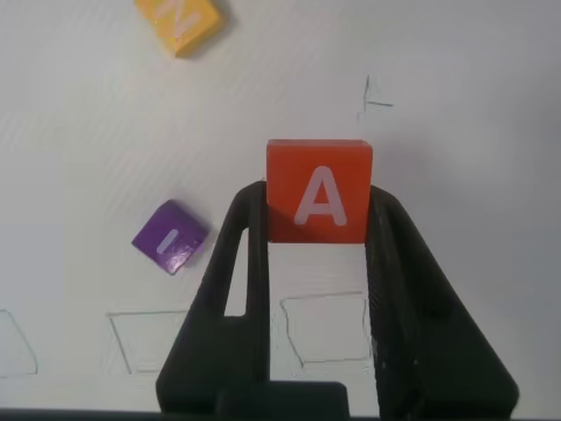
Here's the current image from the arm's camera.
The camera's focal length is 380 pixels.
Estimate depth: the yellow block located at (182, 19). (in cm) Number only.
17.4
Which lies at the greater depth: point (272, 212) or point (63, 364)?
point (63, 364)
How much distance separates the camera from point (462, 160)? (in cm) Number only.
19.9
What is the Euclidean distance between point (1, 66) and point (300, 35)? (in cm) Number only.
15.9
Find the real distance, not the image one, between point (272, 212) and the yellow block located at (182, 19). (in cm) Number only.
11.3
